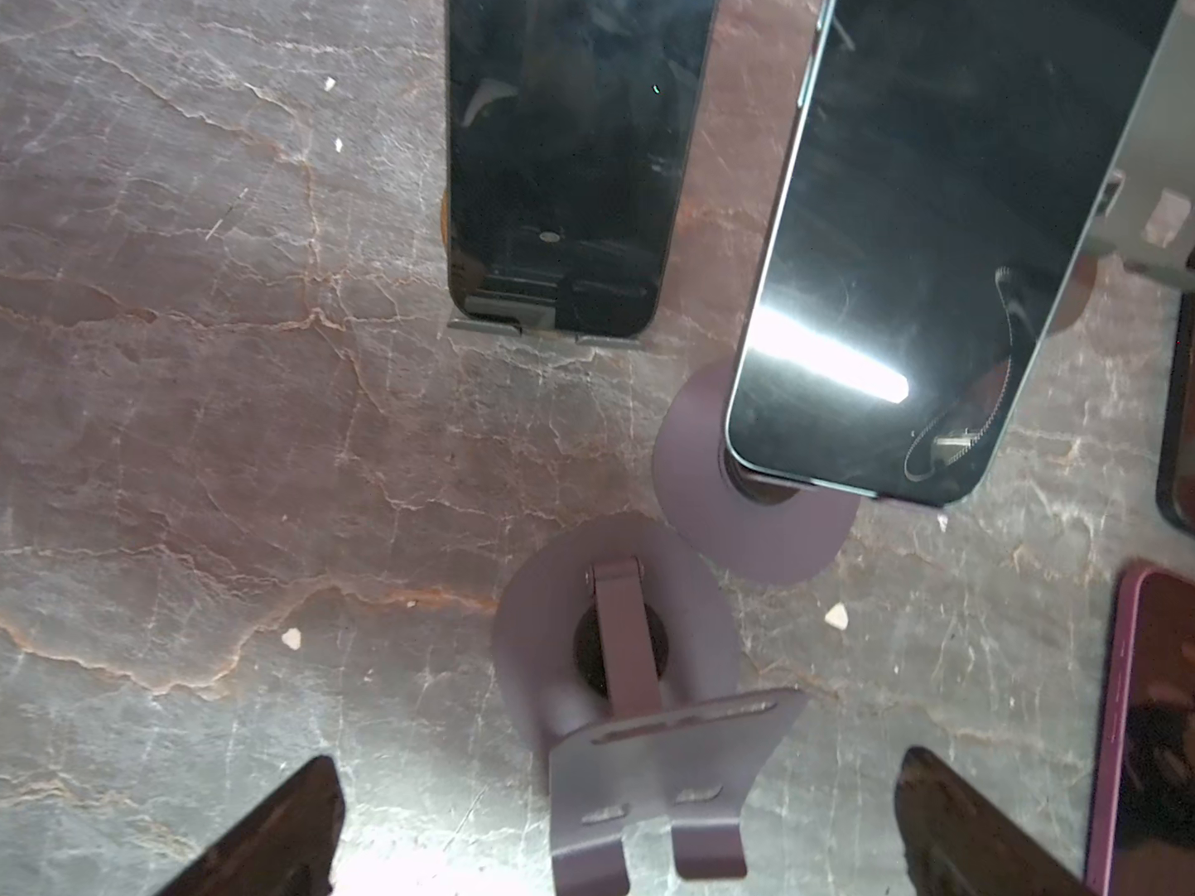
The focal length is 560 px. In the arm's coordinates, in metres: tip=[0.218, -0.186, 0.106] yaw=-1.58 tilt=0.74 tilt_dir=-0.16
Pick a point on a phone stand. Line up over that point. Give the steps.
Phone stand: at (661, 749)
Where the gripper would land: (596, 753)
Error right in the image ≈ 0.016 m
Error up in the image ≈ -0.001 m
Image right, in the arm's axes = (cos(yaw), sin(yaw)) = (cos(-1.58), sin(-1.58)) = (-0.009, -1.000)
Image up, in the arm's axes = (-sin(yaw), cos(yaw)) = (1.000, -0.009)
Move = error right × image right + error up × image up = 0.016 × (-0.009, -1.000) + (-0.001) × (1.000, -0.009) = (-0.001, -0.016) m
Goal = tip + move = (0.218, -0.186) + (-0.001, -0.016) = (0.217, -0.202) m
Length of the move = √((-0.001)² + (-0.016)²) = 0.016 m
Already lined up (within 0.02 m)? 0.016 < 0.02, so yes
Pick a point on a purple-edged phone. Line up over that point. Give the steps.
Purple-edged phone: at (1191, 825)
Where the gripper would land: (596, 753)
Error right in the image ≈ 0.225 m
Error up in the image ≈ -0.042 m
Image right, in the arm's axes = (cos(yaw), sin(yaw)) = (cos(-1.58), sin(-1.58)) = (-0.009, -1.000)
Image up, in the arm's axes = (-sin(yaw), cos(yaw)) = (1.000, -0.009)
Move = error right × image right + error up × image up = 0.225 × (-0.009, -1.000) + (-0.042) × (1.000, -0.009) = (-0.044, -0.225) m
Goal = tip + move = (0.218, -0.186) + (-0.044, -0.225) = (0.174, -0.411) m
Length of the move = √((-0.044)² + (-0.225)²) = 0.229 m
Already lined up (within 0.02 m)? 0.229 ≥ 0.02, so no
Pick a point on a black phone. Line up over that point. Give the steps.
Black phone: at (578, 51)
Where the gripper would land: (596, 753)
Error right in the image ≈ -0.007 m
Error up in the image ≈ 0.166 m
Image right, in the arm's axes = (cos(yaw), sin(yaw)) = (cos(-1.58), sin(-1.58)) = (-0.009, -1.000)
Image up, in the arm's axes = (-sin(yaw), cos(yaw)) = (1.000, -0.009)
Move = error right × image right + error up × image up = -0.007 × (-0.009, -1.000) + 0.166 × (1.000, -0.009) = (0.166, 0.006) m
Goal = tip + move = (0.218, -0.186) + (0.166, 0.006) = (0.384, -0.180) m
Length of the move = √(0.166² + 0.006²) = 0.166 m
Already lined up (within 0.02 m)? 0.166 ≥ 0.02, so no
